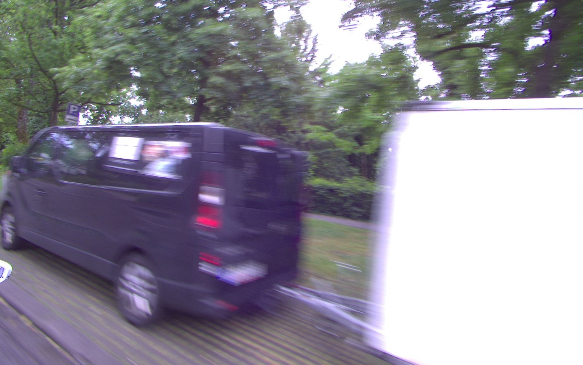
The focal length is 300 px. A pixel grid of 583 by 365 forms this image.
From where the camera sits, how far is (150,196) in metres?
2.74

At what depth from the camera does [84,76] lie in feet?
29.3

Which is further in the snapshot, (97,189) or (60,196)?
(60,196)

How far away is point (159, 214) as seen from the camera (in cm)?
266

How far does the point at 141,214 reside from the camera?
9.37 ft

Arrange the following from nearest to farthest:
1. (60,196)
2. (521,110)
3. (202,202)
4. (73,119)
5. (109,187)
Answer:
(521,110) < (202,202) < (109,187) < (60,196) < (73,119)

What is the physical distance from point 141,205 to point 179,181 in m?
0.47

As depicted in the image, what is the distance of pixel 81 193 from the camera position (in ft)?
11.2

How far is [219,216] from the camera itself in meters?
2.61

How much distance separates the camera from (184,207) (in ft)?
8.41

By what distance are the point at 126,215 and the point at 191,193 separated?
88 cm

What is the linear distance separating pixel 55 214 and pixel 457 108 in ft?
14.6

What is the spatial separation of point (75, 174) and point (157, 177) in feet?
5.97

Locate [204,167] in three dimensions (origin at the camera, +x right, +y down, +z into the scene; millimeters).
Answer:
(-731, -186, 2492)

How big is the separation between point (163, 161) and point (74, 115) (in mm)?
10767

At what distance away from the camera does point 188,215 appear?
2515 millimetres

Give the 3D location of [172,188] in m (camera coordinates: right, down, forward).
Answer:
(-1.07, -0.02, 2.66)

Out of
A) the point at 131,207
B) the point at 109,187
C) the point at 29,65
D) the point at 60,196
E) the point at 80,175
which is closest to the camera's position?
the point at 131,207

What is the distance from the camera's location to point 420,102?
1.81m

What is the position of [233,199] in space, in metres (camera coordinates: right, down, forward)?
(-0.52, 0.07, 2.60)

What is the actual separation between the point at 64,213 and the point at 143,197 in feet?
5.54

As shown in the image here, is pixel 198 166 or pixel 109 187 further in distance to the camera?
pixel 109 187

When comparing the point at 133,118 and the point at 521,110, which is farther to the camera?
the point at 133,118
